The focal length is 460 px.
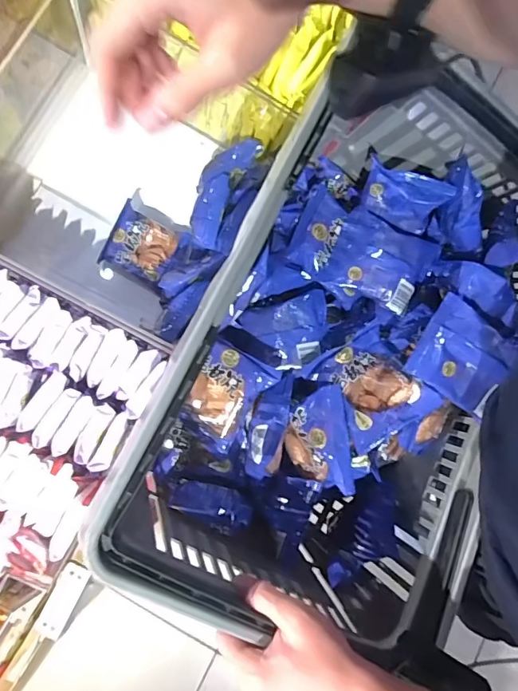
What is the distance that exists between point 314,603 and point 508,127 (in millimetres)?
462

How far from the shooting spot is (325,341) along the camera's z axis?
47.9 cm

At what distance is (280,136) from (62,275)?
0.34m

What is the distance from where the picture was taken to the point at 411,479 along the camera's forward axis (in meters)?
0.49

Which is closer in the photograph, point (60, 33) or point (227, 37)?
point (227, 37)

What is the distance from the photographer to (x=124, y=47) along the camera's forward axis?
0.22 meters

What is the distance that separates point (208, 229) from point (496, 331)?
0.33 metres

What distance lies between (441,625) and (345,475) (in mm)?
154

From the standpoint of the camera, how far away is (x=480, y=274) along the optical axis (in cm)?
42.6

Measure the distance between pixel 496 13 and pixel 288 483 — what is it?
0.39 meters

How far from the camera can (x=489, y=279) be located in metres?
0.42

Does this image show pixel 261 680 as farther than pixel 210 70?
Yes

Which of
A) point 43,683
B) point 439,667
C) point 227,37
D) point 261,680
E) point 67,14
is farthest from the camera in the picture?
point 43,683

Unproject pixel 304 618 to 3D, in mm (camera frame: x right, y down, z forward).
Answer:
(33, 198, 334)

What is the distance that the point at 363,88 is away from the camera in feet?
0.85

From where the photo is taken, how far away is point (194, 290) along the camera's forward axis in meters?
0.55

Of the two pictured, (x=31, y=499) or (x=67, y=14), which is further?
(x=67, y=14)

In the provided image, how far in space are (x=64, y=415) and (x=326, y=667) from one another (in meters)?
0.32

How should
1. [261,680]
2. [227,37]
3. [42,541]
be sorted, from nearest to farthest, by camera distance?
[227,37] < [261,680] < [42,541]

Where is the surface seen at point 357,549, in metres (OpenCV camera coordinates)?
(0.100, 0.206, 0.465)

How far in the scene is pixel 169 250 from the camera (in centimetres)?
60.8

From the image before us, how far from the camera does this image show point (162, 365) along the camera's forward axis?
1.592 feet

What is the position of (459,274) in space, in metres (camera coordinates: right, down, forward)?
(0.196, -0.070, 0.450)
